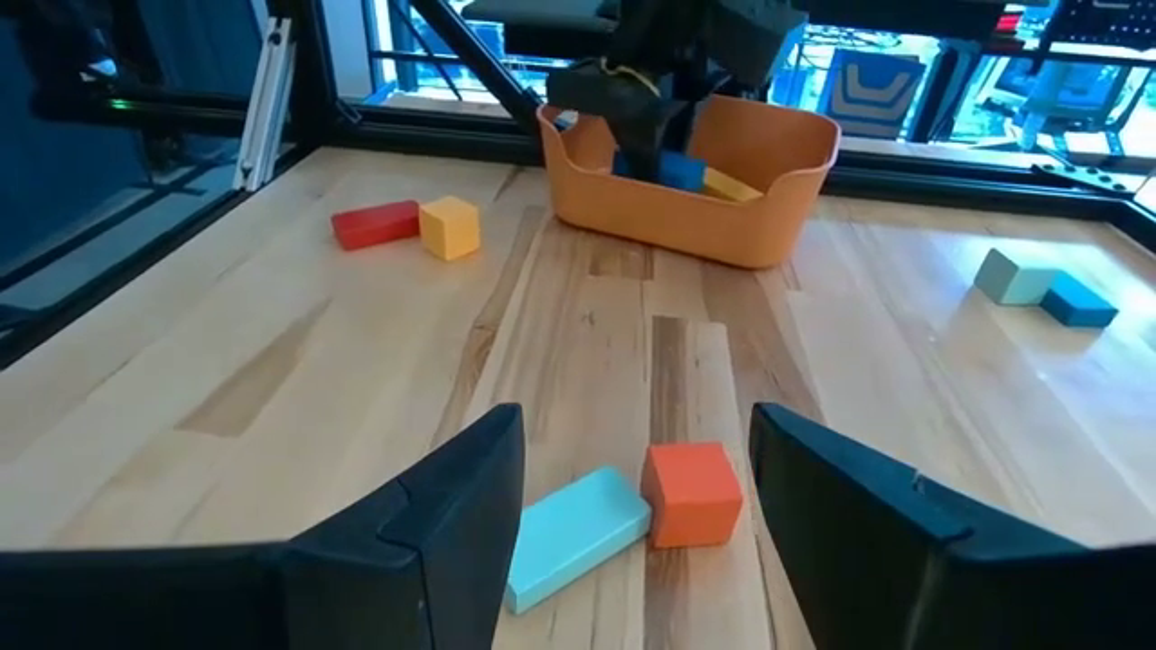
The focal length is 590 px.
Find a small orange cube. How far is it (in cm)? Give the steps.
Location: (692, 490)
Opposite edges: (688, 442), (695, 545)
Apparent span = √((695 - 688)² + (545 - 442)²) = 103 px
Real span ≈ 3.9 cm
Depth = focal length × real span / apparent span = 590 × 3.9 / 103 = 22.3 cm
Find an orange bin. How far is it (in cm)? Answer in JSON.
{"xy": [768, 143], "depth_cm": 47.0}
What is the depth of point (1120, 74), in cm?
278.5
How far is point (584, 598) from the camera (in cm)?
20.9
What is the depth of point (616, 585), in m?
0.21
